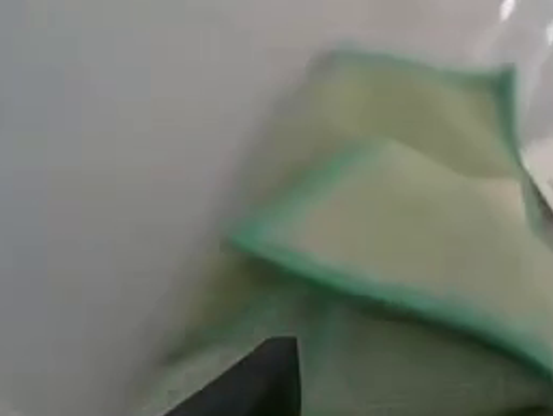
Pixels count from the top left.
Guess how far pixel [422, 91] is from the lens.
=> 23.7 cm
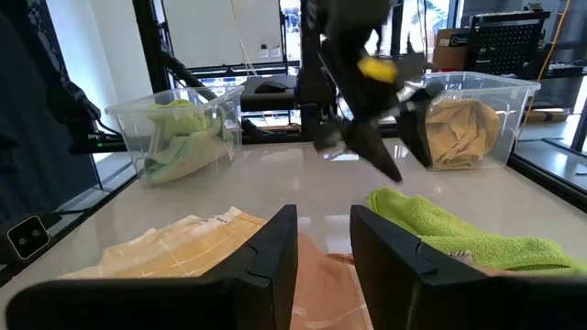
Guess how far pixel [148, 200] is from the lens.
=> 50.3 cm
